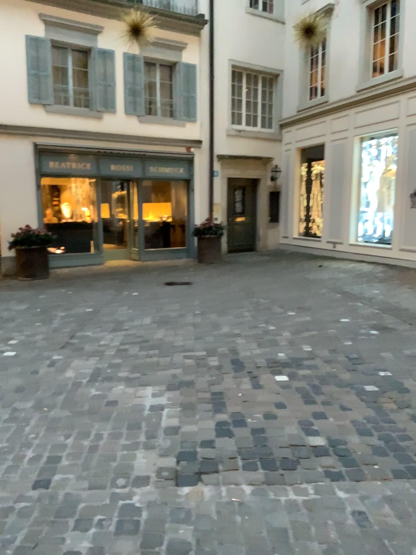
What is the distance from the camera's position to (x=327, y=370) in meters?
3.68

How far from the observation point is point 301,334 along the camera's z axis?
15.2 feet

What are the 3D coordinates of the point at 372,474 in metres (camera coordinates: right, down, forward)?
(0.83, 1.02, 2.33)

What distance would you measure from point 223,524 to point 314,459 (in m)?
0.70

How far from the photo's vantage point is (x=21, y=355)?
4125 mm

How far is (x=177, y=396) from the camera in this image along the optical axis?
3.24 metres

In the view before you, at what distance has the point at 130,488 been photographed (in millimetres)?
2221

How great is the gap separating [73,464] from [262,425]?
112 centimetres

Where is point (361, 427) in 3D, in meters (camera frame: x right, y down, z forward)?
(0.94, 0.94, 2.80)

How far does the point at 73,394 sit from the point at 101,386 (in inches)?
8.8

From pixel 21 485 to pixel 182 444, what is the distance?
0.84 metres

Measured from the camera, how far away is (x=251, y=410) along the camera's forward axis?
120 inches

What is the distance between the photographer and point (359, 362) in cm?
384

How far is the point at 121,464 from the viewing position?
2.42 meters

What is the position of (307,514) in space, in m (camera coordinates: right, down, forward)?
(0.44, 1.06, 2.03)

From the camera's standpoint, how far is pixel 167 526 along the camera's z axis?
6.41 ft
